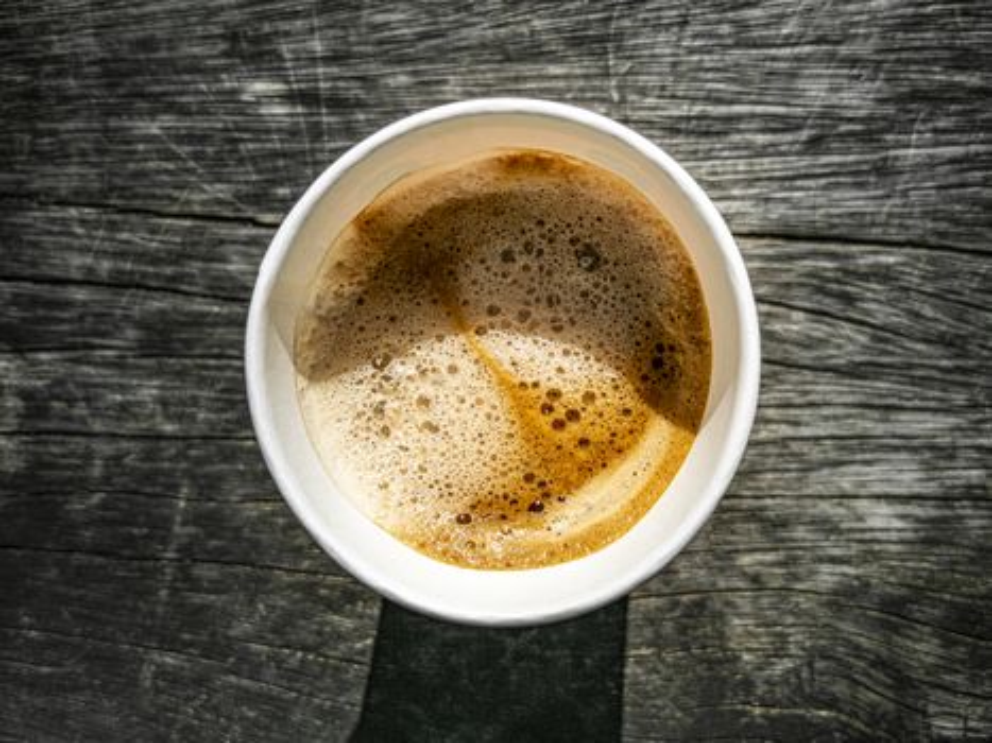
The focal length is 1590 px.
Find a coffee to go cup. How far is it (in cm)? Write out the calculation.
Pixel: (504, 361)
Edges: (479, 620), (529, 102)
Size in pixels = sqrt((529 - 479)^2 + (620 - 102)^2) = 520 px
True size: about 8.7 cm
Distance from the camera = focal length * true size / size in pixels = 1590 * 8.7 / 520 = 26.6 cm
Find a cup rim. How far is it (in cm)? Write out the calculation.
Pixel: (742, 378)
Edges: (253, 302), (755, 412)
Size in pixels = sqrt((755 - 253)^2 + (412 - 302)^2) = 514 px
True size: about 7.7 cm
Distance from the camera = focal length * true size / size in pixels = 1590 * 7.7 / 514 = 23.8 cm
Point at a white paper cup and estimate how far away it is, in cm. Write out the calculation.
Pixel: (326, 493)
Edges: (474, 102), (521, 620)
Size in pixels = sqrt((521 - 474)^2 + (620 - 102)^2) = 520 px
True size: about 8.1 cm
Distance from the camera = focal length * true size / size in pixels = 1590 * 8.1 / 520 = 24.8 cm
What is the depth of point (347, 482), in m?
0.26
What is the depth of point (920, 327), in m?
0.30
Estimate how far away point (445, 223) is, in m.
0.27
